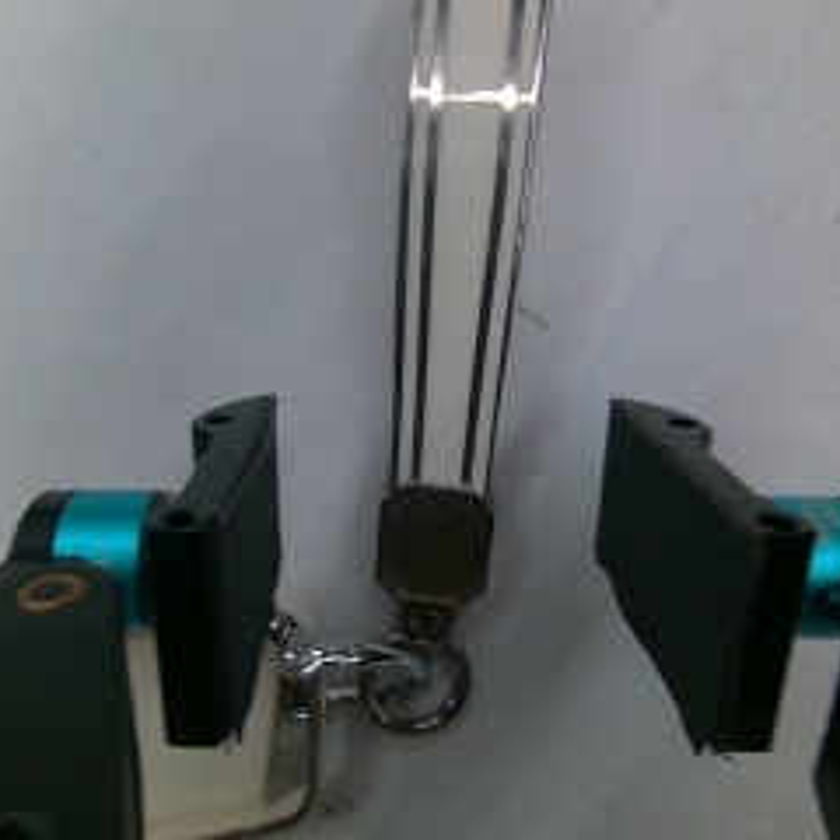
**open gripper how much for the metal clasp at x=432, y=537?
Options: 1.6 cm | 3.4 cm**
1.6 cm

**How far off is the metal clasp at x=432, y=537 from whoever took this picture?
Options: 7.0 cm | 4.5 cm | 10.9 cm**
10.9 cm

